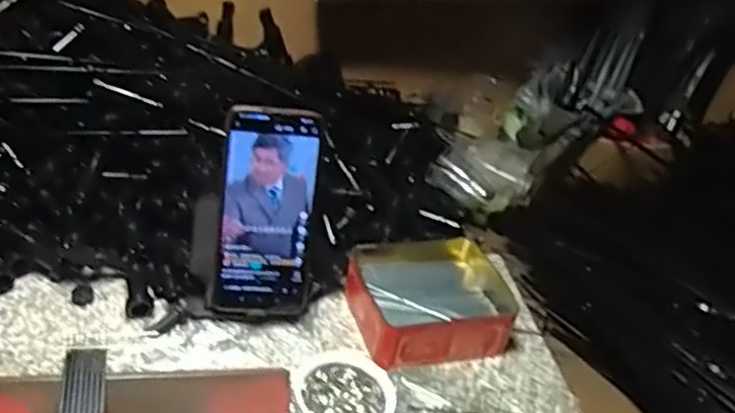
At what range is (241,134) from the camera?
545 mm

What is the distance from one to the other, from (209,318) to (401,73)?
425 mm

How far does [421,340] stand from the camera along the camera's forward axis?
1.895 feet

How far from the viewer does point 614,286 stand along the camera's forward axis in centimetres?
67.0

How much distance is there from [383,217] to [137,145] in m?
0.245

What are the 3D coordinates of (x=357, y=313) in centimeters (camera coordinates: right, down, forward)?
(-1.1, 9.2, 61.1)

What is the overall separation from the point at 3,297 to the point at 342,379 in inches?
11.67

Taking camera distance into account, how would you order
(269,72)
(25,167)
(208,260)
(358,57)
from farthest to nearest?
(358,57) > (269,72) > (25,167) > (208,260)

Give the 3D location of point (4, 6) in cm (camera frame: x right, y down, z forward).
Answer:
(-38.6, -21.3, 70.3)

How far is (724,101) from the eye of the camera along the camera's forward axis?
2.954 ft

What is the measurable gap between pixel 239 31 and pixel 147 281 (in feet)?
1.115

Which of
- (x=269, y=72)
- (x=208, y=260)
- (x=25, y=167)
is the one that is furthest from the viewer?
(x=269, y=72)

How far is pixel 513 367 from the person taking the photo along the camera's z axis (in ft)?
2.017

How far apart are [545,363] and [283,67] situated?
0.421m

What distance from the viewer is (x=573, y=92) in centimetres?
79.8

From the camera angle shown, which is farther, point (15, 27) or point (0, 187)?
point (15, 27)

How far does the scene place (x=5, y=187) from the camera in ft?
1.976

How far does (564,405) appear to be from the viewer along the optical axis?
59.2cm

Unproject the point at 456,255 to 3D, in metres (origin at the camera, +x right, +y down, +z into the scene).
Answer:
(0.078, 0.045, 0.666)

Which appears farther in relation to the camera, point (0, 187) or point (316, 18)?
point (316, 18)

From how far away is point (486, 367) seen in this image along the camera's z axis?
608mm

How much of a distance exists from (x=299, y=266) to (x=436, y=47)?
396 mm
